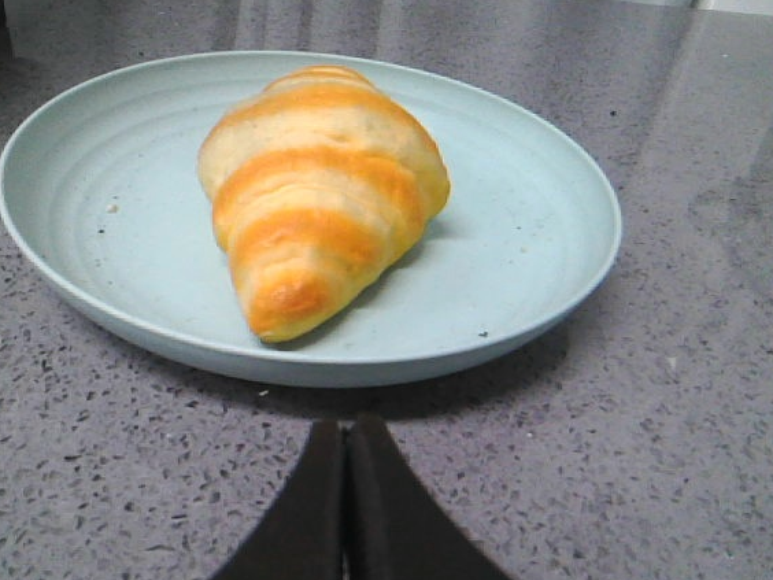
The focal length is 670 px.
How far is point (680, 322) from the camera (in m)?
0.221
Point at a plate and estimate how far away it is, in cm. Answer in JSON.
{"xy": [104, 206], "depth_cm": 23.4}
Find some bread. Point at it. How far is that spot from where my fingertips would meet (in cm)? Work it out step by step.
Where the fingertips would meet: pixel (355, 469), depth ≈ 11.7 cm
Bread: pixel (324, 178), depth ≈ 19.4 cm
Ahead = object depth − fingertip depth = 19.4 − 11.7 = 7.7 cm
Right of the fingertips ≈ -0.9 cm
Down from the fingertips ≈ -6.3 cm
Distance = √(ahead² + right² + down²) = √(7.7² + (-0.9)² + (-6.3)²) = 10.0 cm
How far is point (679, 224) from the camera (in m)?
0.272
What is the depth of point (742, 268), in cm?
25.1
